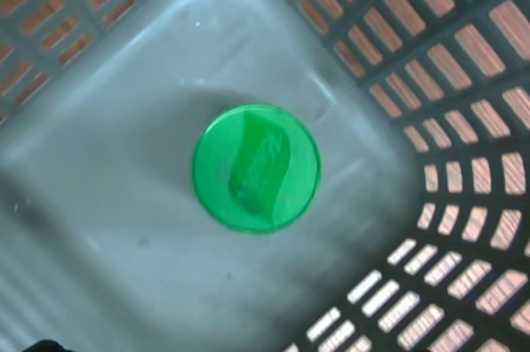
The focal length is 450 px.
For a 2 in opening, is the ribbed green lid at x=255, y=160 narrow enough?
No
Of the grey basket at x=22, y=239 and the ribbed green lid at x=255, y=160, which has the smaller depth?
The ribbed green lid
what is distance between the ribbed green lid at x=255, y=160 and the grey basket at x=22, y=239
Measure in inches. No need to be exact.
~7 in
